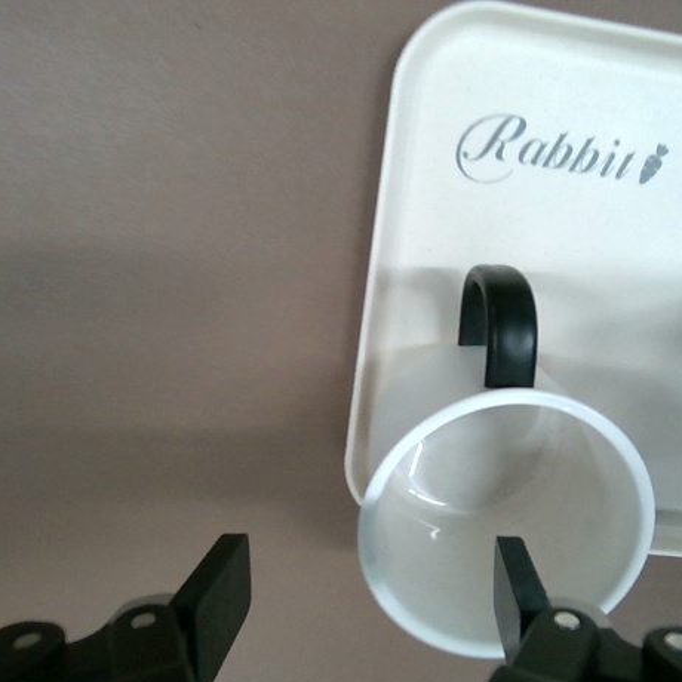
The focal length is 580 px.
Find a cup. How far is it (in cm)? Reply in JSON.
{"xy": [485, 452], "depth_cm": 26.5}
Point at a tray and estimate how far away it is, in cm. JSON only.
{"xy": [657, 174], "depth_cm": 23.7}
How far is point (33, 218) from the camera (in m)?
0.23
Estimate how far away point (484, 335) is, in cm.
22.4
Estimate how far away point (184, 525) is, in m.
0.27
